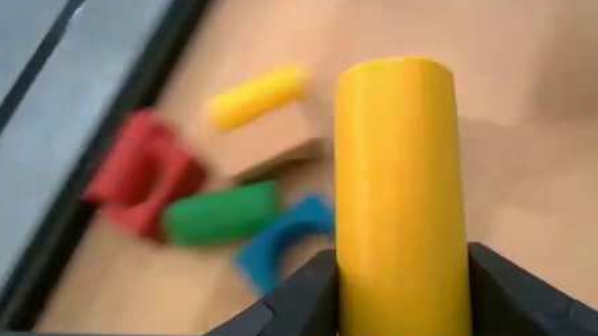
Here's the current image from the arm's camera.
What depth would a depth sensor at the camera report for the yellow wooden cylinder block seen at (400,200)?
87 millimeters

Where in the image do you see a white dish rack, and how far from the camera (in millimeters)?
The camera can't see the white dish rack from here.

